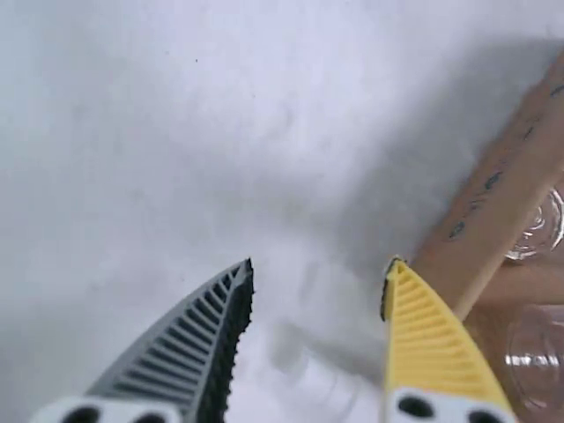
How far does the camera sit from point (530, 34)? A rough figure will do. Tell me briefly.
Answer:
173 mm or so.
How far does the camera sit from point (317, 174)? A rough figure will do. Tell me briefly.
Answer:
163 mm or so.
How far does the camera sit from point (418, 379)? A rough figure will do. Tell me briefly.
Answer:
80 mm or so.
